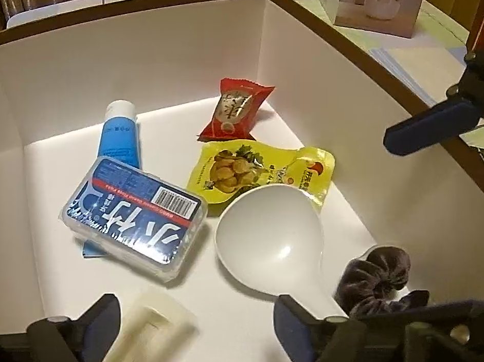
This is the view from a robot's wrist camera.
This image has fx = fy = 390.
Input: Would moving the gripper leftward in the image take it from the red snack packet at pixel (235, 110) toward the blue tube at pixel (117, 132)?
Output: Yes
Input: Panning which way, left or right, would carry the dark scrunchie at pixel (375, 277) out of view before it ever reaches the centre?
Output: Left
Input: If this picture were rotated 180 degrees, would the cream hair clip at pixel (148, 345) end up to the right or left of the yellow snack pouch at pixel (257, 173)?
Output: Right
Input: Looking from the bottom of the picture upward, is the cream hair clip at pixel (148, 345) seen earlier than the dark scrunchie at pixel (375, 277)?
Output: Yes
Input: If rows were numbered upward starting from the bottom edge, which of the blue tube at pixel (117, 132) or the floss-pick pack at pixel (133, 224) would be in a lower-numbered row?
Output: The floss-pick pack
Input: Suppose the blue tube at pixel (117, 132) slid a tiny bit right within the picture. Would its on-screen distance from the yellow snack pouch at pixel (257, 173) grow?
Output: No
